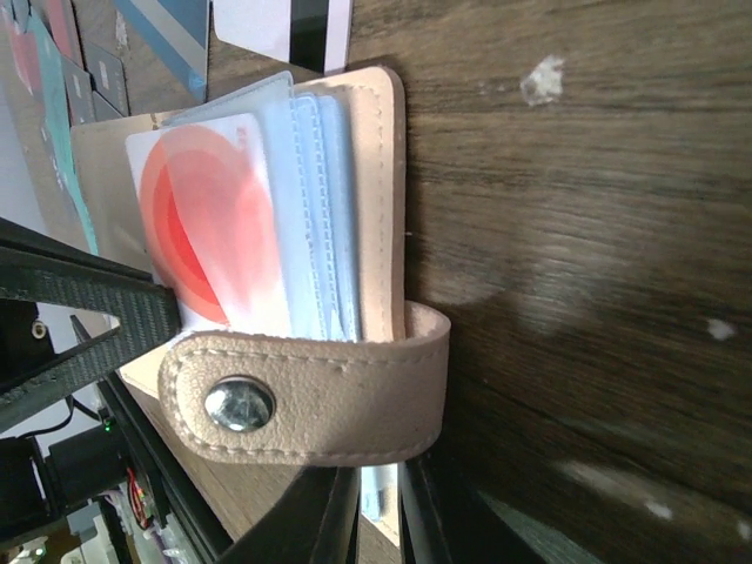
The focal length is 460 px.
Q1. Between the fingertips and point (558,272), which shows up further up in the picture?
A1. Point (558,272) is further up in the picture.

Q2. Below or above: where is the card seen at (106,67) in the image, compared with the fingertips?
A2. The card seen at (106,67) appears above the fingertips in the image.

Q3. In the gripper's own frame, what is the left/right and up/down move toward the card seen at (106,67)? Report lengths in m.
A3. It's 0.119 m to the left and 0.072 m up in the gripper's frame.

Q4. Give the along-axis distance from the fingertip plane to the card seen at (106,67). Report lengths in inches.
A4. Approximately 5.7 in.

